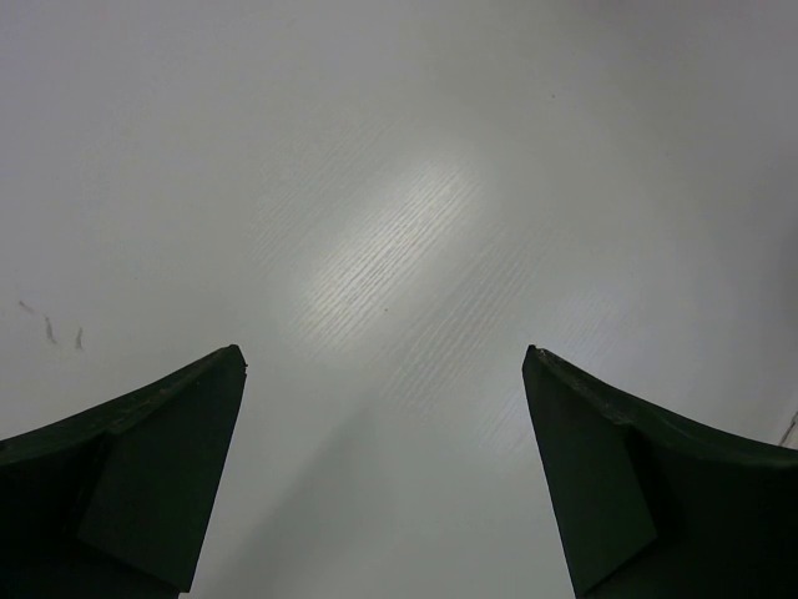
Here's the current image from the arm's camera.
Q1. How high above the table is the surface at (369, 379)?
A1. It's 0 mm up.

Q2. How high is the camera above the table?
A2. It's 340 mm up.

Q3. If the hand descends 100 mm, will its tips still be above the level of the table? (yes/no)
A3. Yes.

